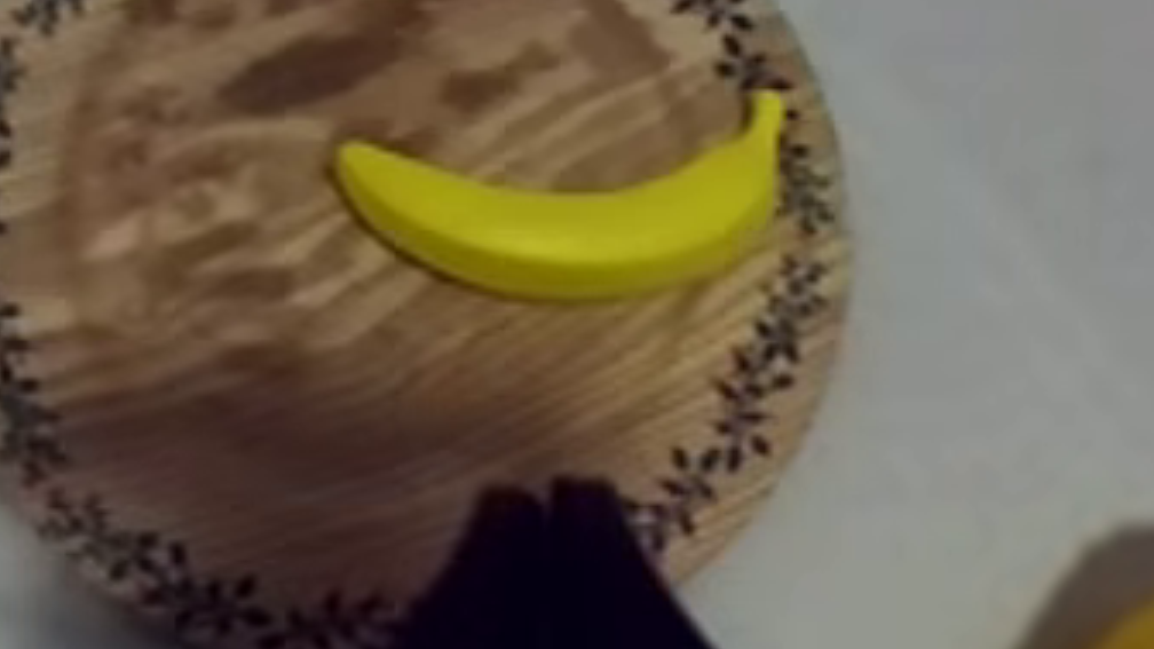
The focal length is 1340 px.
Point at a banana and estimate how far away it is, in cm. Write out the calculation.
Pixel: (540, 245)
Endpoints: (376, 232), (779, 184)
Apparent size = √((779 - 376)² + (232 - 184)²) = 406 px
Actual size ≈ 12.5 cm
Depth = focal length × actual size / apparent size = 1340 × 12.5 / 406 = 41.3 cm
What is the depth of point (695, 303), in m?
0.426
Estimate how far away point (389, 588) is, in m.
0.379
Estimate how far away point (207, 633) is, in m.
0.362
